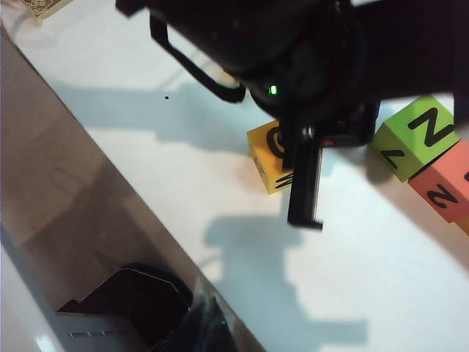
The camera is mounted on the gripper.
Operator: Am I to the right of the green block @ <418, 133>, meaning I should slide left?
Robot: no
Operator: Still short of the green block @ <418, 133> after the jaws advance 0.4 meters straight ahead?
Robot: no
